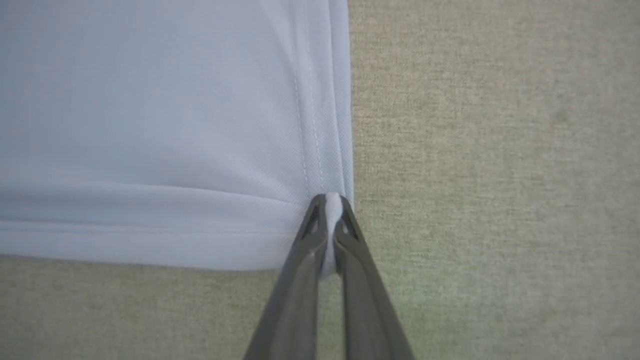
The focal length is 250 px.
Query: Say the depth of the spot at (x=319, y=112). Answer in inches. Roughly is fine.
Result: 4 in.
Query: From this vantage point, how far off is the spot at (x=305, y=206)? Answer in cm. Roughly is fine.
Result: 10 cm.
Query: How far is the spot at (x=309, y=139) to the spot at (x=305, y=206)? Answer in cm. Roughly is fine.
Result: 3 cm.
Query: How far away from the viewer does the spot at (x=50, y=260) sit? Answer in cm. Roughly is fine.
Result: 11 cm.
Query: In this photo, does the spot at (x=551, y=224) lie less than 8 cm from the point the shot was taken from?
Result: No.
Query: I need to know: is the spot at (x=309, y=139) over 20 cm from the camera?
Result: No.
